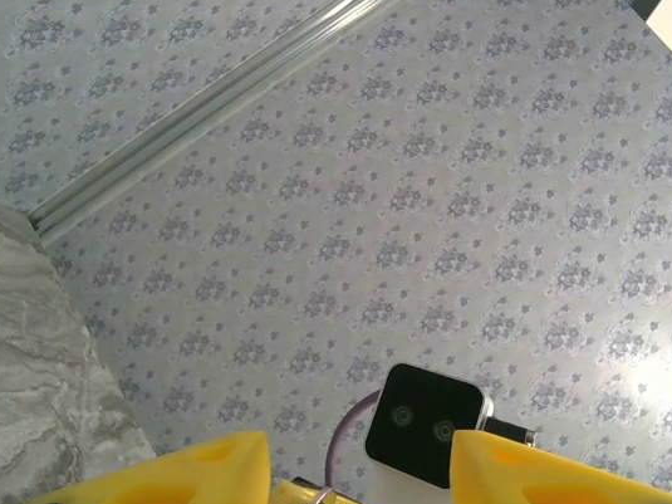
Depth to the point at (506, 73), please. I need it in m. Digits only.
0.752
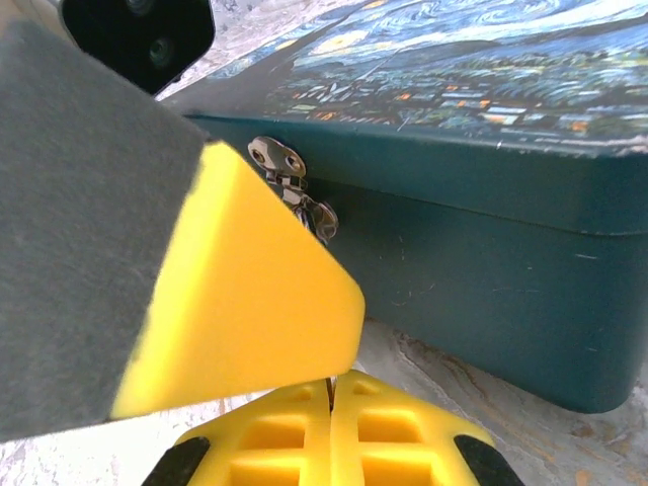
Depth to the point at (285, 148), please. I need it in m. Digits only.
0.103
